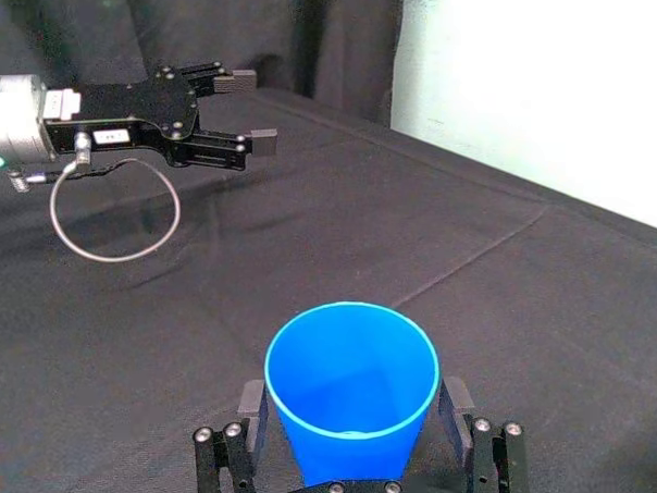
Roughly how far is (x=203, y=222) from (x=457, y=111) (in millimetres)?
598

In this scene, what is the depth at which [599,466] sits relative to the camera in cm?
20.3

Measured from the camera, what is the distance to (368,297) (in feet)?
1.016

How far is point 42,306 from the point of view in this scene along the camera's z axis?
1.023 ft

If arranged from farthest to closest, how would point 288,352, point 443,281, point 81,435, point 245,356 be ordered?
point 443,281 > point 245,356 > point 81,435 > point 288,352

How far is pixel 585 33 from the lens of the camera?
0.595 metres

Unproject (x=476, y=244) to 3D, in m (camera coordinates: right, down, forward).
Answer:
(0.125, -0.002, 0.360)

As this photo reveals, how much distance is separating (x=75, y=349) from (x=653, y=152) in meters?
0.700

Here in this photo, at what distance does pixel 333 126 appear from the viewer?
0.610 m

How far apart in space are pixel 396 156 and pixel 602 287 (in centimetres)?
27.4

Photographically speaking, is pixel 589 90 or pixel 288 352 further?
pixel 589 90

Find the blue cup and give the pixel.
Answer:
(348, 369)

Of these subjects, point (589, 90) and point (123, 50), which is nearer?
point (589, 90)

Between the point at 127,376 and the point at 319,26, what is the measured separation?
714mm

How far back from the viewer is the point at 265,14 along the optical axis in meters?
0.708

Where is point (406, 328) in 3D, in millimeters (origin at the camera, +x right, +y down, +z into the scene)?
(31, 33, 173)

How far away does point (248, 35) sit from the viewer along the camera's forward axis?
2.361 feet

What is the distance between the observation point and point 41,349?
0.906 feet
